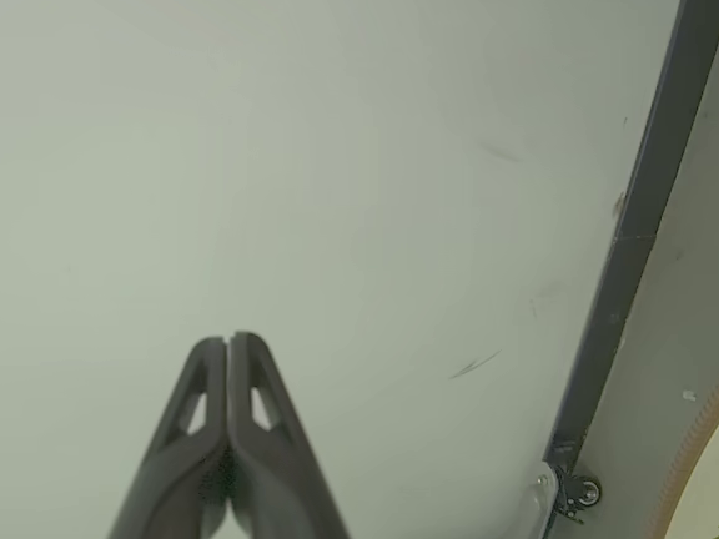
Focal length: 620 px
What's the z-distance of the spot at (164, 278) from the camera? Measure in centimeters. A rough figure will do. ~59 centimeters
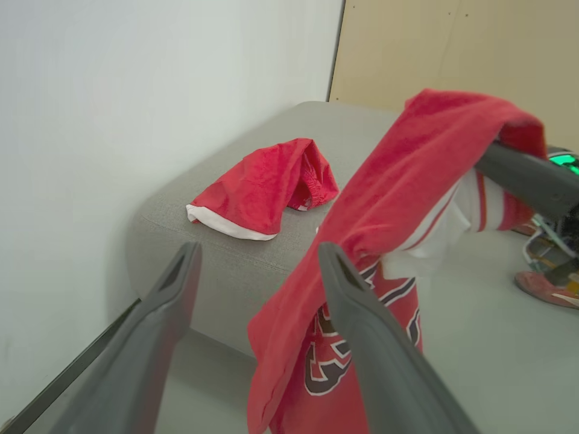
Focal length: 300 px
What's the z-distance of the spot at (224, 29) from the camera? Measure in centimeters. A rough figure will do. ~72 centimeters
